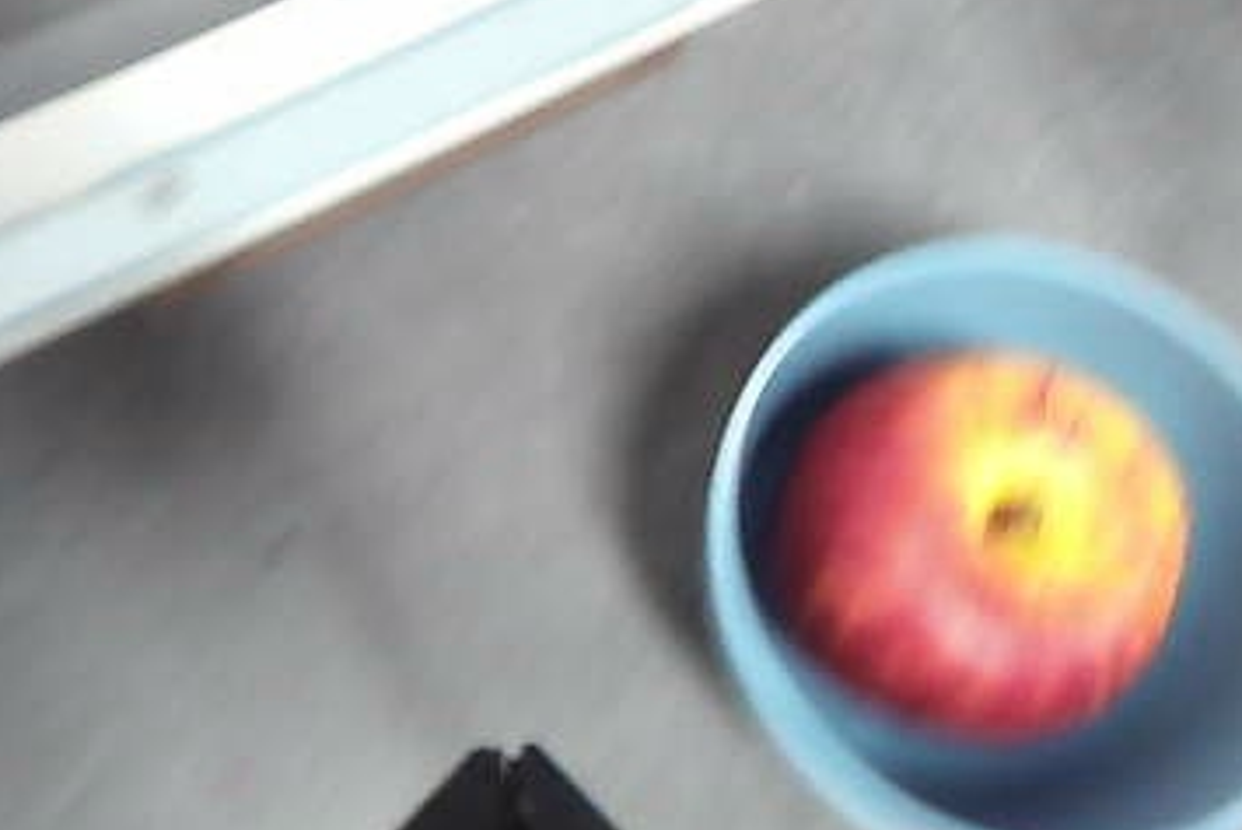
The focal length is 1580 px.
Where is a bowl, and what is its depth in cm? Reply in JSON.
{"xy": [1128, 800], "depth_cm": 29.6}
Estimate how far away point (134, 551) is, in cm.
32.1
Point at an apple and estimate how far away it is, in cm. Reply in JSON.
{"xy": [981, 527], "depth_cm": 29.3}
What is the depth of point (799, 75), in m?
0.372
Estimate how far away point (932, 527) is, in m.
0.292
